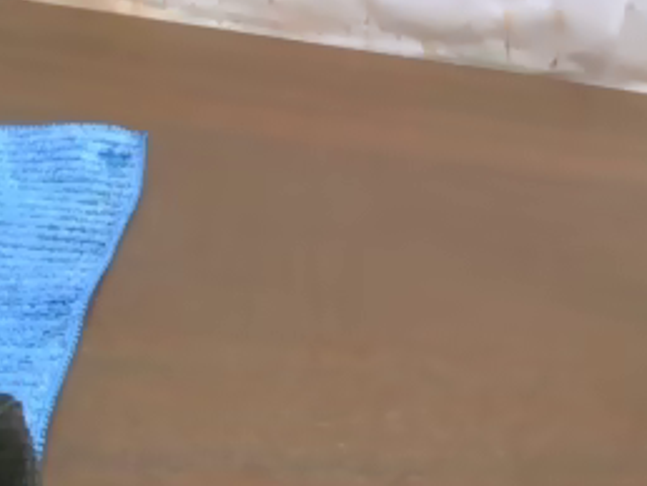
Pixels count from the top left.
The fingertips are 0.173 metres off the work surface.
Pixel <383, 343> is 0.000 metres above the work surface.
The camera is 0.250 metres above the work surface.
